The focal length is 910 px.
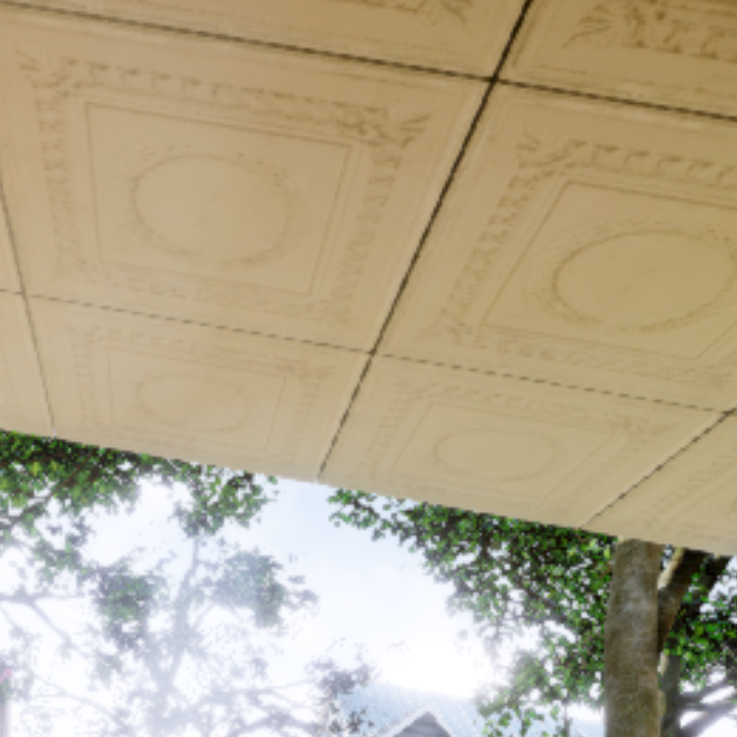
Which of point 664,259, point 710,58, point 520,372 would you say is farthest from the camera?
point 520,372

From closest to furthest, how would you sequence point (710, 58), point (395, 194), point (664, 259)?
1. point (710, 58)
2. point (395, 194)
3. point (664, 259)

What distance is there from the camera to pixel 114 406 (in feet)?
9.90

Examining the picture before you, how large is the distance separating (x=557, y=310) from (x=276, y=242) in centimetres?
72

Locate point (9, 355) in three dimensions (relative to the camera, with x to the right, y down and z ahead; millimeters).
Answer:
(-1162, -41, 2759)

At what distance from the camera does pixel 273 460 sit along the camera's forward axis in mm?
3293

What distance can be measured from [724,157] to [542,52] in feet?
1.46

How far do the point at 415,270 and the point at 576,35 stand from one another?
0.72 m

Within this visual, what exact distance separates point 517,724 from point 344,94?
35.6 meters

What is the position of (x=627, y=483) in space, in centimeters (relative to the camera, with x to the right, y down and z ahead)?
(82, 39, 321)

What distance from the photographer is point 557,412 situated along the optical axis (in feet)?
9.26

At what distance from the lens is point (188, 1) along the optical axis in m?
1.61

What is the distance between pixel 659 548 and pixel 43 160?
26.6 ft

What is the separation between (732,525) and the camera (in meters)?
3.44

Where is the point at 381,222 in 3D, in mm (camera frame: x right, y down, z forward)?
(8, -327, 2110)

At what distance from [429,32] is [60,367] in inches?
66.2

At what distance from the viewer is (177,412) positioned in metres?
3.02

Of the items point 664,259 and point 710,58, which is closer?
point 710,58

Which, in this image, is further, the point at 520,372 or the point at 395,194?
the point at 520,372

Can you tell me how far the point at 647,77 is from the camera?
5.71 feet

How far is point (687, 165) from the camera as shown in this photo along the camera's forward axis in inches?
75.8

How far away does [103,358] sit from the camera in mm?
2734

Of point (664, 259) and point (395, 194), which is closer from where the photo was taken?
point (395, 194)
